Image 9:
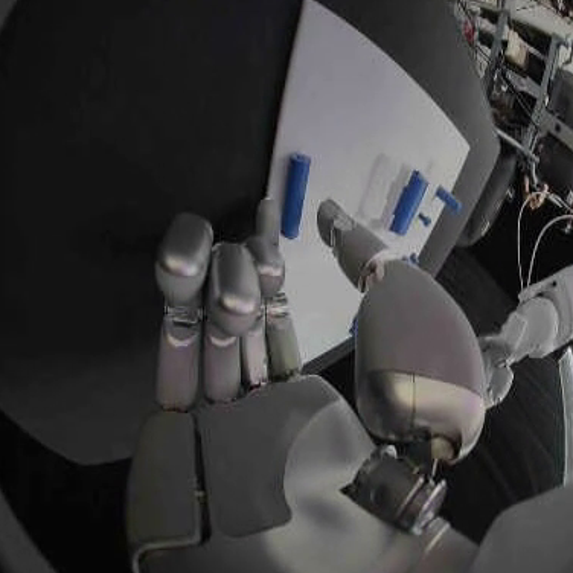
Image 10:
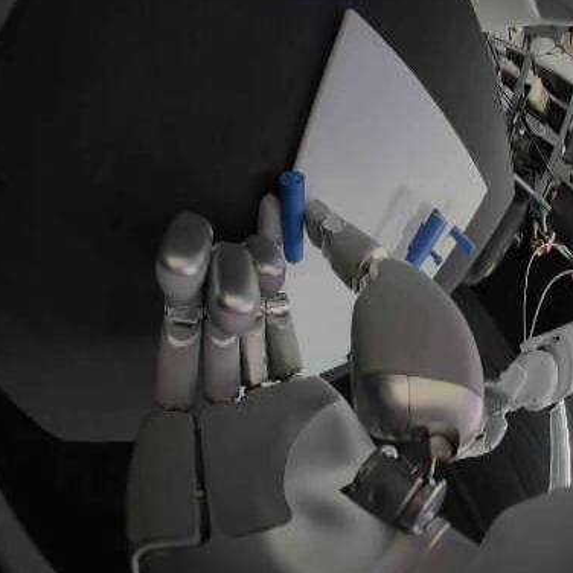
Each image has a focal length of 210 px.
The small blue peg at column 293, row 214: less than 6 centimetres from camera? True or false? false
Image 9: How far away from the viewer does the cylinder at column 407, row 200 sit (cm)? The cylinder at column 407, row 200 lies at roughly 19 centimetres from the camera.
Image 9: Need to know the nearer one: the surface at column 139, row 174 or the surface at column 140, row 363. Between the surface at column 139, row 174 and the surface at column 140, row 363, the one closer to the camera is the surface at column 139, row 174.
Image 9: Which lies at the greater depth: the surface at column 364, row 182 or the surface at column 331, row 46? Between the surface at column 364, row 182 and the surface at column 331, row 46, the greater distance from the camera belongs to the surface at column 364, row 182.
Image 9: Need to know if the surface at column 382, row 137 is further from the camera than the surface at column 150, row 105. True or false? true
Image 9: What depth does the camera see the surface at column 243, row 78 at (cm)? Measured from the camera, the surface at column 243, row 78 is 9 centimetres away.
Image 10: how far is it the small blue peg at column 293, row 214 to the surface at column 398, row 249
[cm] The distance separating the small blue peg at column 293, row 214 and the surface at column 398, row 249 is roughly 16 centimetres.
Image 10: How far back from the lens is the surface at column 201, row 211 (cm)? Relative to the camera, the surface at column 201, row 211 sits at a depth of 11 centimetres.
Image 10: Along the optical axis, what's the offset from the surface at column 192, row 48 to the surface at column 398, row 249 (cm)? Subtracting the depth of the surface at column 192, row 48 from that of the surface at column 398, row 249 gives 16 centimetres.
